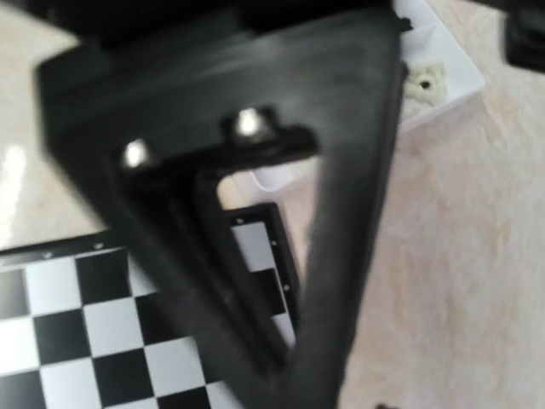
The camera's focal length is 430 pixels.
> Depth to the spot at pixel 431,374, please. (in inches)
12.3 inches
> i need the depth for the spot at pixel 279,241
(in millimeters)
299 millimeters
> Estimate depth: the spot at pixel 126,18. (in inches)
2.4 inches
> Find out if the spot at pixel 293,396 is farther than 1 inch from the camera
yes
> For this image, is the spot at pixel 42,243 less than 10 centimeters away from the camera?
no
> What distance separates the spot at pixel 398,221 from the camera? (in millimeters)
350 millimeters
